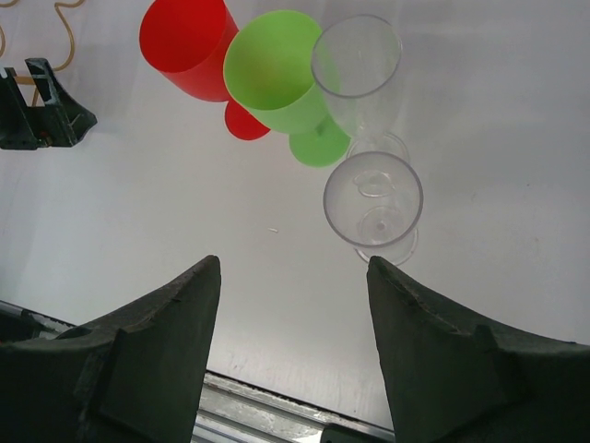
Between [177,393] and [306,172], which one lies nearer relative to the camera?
[177,393]

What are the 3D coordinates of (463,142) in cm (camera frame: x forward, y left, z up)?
(38.6, -17.8, 8.5)

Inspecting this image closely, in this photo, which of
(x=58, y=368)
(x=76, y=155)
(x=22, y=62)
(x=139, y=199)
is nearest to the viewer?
(x=58, y=368)

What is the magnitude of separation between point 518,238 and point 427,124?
6.02 inches

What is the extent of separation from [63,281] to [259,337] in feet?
0.992

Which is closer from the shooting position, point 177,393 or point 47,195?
point 177,393

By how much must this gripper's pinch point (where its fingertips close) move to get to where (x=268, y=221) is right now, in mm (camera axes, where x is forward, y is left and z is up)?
(283, 33, 16)

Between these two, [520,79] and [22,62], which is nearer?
[520,79]

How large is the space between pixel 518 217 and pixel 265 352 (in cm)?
30.6

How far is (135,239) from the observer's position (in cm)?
47.8

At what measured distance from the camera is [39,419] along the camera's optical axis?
0.160 ft

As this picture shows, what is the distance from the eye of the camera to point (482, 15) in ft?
1.312

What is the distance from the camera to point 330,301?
399 millimetres

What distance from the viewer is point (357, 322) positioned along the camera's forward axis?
0.388 metres

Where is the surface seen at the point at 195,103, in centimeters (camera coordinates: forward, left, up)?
(48.3, 13.8, 15.8)

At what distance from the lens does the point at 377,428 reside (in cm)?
36.8

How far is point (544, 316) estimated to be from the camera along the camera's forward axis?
34.4 centimetres

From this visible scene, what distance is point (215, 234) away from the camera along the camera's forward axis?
0.448m

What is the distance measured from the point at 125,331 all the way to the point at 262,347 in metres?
0.361

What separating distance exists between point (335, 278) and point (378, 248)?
21.5 cm

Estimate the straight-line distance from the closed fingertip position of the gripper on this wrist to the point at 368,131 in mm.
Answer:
146

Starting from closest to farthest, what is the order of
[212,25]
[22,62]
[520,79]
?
[212,25] < [520,79] < [22,62]

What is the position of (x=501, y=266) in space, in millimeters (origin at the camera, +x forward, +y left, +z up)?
(359, -205, -45)

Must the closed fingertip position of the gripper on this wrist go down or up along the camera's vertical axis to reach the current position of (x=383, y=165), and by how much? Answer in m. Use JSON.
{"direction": "up", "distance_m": 0.047}

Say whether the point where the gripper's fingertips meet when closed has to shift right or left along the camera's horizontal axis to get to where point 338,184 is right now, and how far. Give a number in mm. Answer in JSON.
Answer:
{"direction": "right", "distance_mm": 25}

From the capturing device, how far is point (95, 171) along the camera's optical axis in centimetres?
51.3

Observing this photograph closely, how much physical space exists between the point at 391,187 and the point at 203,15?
25.4cm
